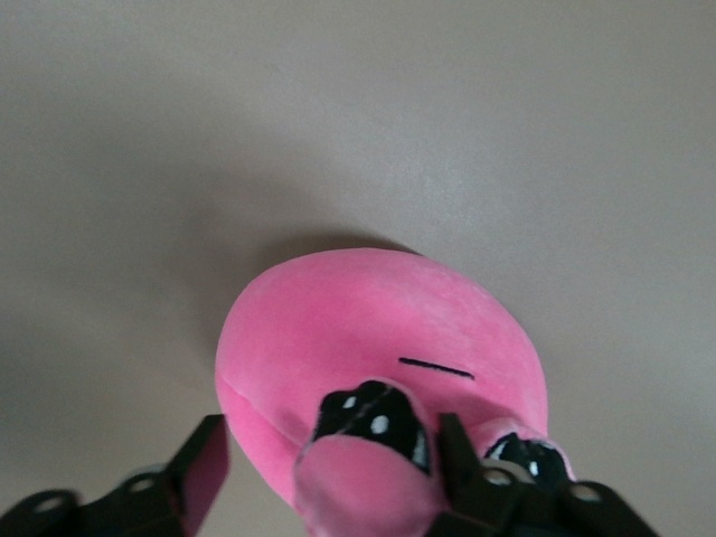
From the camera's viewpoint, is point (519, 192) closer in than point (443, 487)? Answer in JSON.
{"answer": false}

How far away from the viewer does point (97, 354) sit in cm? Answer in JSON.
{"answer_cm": 28}

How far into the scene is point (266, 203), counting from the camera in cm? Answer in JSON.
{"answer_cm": 26}

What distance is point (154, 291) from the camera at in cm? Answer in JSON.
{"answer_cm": 27}

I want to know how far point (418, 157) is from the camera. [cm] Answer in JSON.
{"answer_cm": 26}

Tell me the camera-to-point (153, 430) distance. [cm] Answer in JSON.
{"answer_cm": 29}

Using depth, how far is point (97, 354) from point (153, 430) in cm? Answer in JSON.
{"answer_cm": 6}

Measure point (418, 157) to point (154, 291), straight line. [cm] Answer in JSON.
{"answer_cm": 19}

